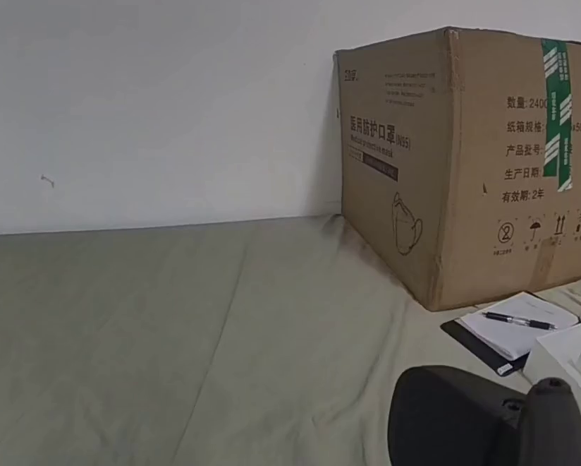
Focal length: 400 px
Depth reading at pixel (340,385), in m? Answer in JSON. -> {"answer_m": 0.563}
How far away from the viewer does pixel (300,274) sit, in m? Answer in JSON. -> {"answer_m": 0.888}
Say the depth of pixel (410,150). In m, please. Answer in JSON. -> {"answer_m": 0.795}
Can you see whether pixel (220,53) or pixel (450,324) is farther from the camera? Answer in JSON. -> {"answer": "pixel (220,53)"}
